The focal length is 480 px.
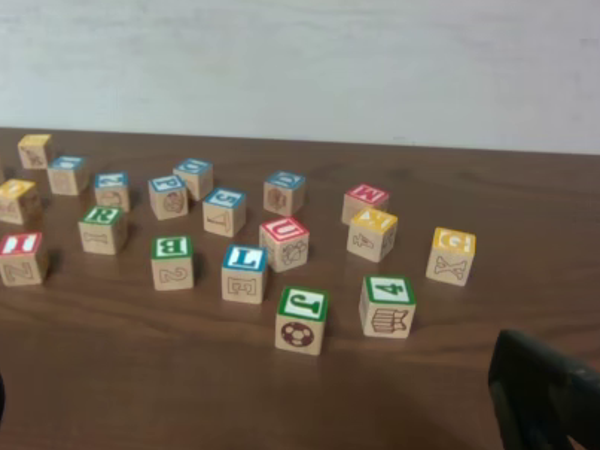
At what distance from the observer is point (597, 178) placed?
0.576 metres

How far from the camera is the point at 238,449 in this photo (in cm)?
26.3

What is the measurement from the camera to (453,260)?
1.275 feet

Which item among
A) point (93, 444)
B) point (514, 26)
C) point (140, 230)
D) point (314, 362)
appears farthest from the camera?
point (514, 26)

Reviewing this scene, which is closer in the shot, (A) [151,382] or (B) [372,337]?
(A) [151,382]

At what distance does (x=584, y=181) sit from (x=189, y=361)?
0.477m

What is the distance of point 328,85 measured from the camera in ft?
1.924

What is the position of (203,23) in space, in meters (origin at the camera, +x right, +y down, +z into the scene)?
(-0.113, -0.236, 0.548)

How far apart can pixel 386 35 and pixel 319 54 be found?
0.252ft

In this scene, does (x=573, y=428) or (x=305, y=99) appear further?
(x=305, y=99)

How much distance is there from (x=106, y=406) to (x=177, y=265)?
4.43 inches

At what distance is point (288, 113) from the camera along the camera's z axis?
0.606 metres

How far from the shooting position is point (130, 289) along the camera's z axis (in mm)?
362

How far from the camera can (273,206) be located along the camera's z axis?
1.530 feet

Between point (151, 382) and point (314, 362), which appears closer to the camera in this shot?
point (151, 382)

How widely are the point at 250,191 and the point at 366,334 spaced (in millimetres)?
217

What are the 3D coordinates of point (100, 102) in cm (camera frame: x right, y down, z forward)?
(-26.0, -16.1, 59.8)

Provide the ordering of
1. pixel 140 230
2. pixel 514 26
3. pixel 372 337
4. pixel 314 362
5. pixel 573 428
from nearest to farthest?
pixel 573 428
pixel 314 362
pixel 372 337
pixel 140 230
pixel 514 26

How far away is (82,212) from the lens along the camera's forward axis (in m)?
0.449

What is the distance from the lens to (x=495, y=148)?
627 mm

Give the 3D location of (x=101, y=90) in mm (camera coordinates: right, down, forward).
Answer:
(-256, -174, 591)

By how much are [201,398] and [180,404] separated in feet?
0.042

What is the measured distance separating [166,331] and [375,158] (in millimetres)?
350
